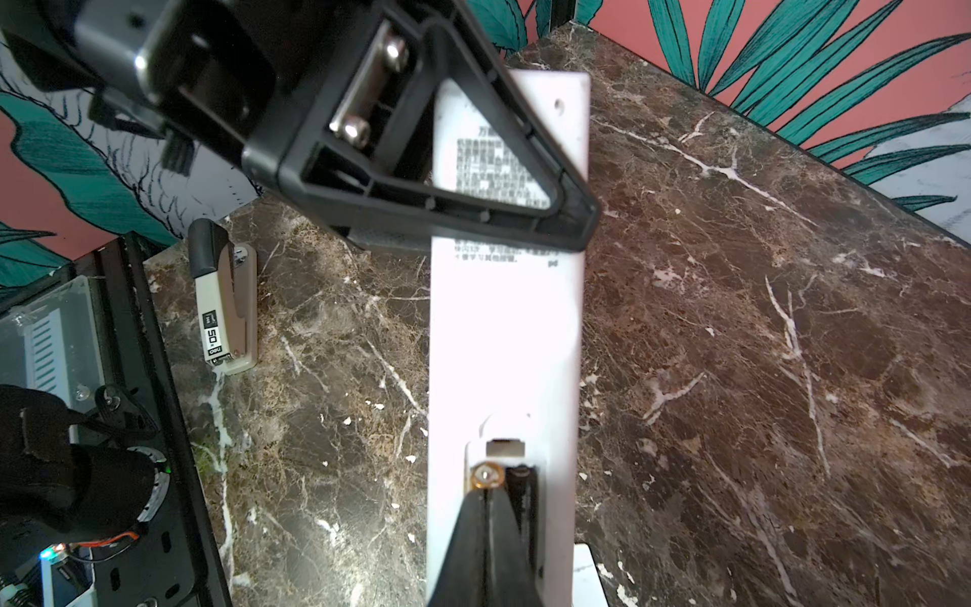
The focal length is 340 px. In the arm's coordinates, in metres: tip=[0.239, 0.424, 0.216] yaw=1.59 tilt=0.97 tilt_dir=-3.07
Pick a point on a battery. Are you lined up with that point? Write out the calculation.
Battery: pixel (487, 476)
Going straight down, the gripper lands at: (501, 512)
Gap right in the picture ≈ 0.003 m
Gap up in the picture ≈ 0.008 m
Picture right, in the arm's axes = (cos(yaw), sin(yaw)) = (cos(1.59), sin(1.59)) = (-0.019, 1.000)
Picture up, in the arm's axes = (-sin(yaw), cos(yaw)) = (-1.000, -0.019)
Move = gap right × picture right + gap up × picture up = 0.003 × (-0.019, 1.000) + 0.008 × (-1.000, -0.019) = (-0.008, 0.003) m
Goal = tip + move = (0.239, 0.424) + (-0.008, 0.003) = (0.231, 0.427) m
Distance to move = √((-0.008)² + 0.003²) = 0.009 m
Lined up (within 0.02 m)? 0.009 < 0.02, so yes
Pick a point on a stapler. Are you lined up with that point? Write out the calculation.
Stapler: pixel (226, 311)
Going straight down, the gripper lands at: (501, 512)
Gap right in the picture ≈ -0.262 m
Gap up in the picture ≈ 0.165 m
Picture right, in the arm's axes = (cos(yaw), sin(yaw)) = (cos(1.59), sin(1.59)) = (-0.019, 1.000)
Picture up, in the arm's axes = (-sin(yaw), cos(yaw)) = (-1.000, -0.019)
Move = gap right × picture right + gap up × picture up = -0.262 × (-0.019, 1.000) + 0.165 × (-1.000, -0.019) = (-0.160, -0.265) m
Goal = tip + move = (0.239, 0.424) + (-0.160, -0.265) = (0.079, 0.159) m
Distance to move = √((-0.160)² + (-0.265)²) = 0.310 m
Lined up (within 0.02 m)? 0.310 ≥ 0.02, so no
